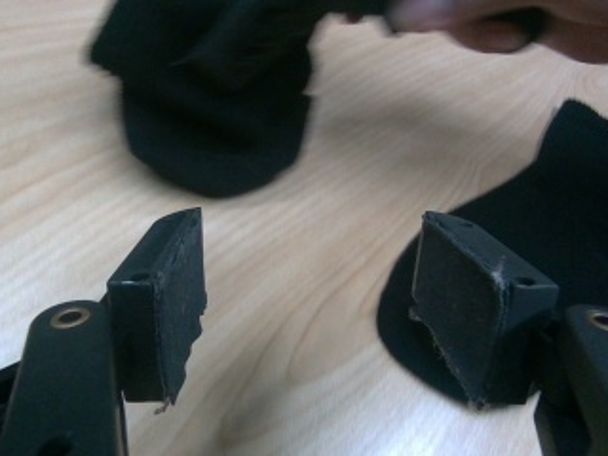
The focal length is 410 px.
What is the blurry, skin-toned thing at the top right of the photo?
It is part of a person's hand.
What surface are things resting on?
a light wood-grain tabletop
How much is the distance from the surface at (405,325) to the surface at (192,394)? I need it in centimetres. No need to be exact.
8 cm
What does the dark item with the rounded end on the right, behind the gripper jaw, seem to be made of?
soft black fabric
